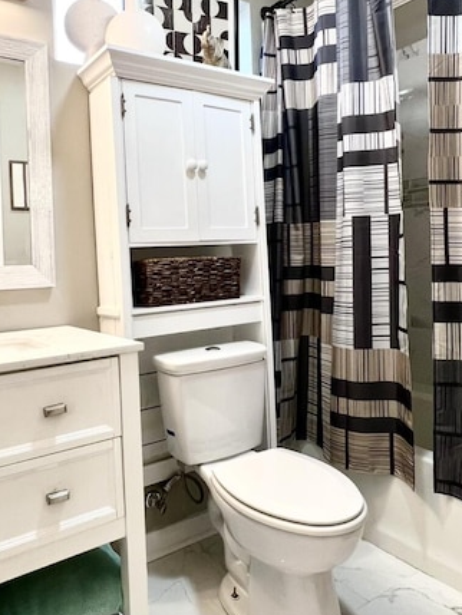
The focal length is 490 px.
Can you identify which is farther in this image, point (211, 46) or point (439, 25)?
point (211, 46)

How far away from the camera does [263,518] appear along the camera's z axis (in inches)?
54.7

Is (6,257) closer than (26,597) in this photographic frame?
No

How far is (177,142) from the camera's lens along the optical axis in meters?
1.73

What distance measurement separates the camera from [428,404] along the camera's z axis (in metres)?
2.27

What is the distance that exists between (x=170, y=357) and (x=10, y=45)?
1190 mm

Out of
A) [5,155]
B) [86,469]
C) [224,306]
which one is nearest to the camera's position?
[86,469]

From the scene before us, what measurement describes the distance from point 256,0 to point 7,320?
179 cm

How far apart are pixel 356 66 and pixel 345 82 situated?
2.8 inches

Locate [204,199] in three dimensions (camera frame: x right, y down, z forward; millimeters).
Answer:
(-108, -418, 1824)

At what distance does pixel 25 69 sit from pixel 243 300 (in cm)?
114

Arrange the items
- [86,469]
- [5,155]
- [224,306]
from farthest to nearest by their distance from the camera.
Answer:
1. [224,306]
2. [5,155]
3. [86,469]

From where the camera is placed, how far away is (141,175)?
1667mm

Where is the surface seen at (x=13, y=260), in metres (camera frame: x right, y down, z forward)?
(-0.73, -0.17, 1.58)

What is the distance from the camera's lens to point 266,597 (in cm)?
155

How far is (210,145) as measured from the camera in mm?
1825

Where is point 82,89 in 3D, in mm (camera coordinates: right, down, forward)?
(-551, -810, 1700)

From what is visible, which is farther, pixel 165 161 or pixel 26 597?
pixel 165 161

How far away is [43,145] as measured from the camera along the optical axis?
160 centimetres

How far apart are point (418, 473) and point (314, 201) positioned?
113cm

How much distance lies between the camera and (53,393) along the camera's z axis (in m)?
1.17

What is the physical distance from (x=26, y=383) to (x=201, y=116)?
1.17 meters

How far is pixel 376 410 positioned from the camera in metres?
1.94
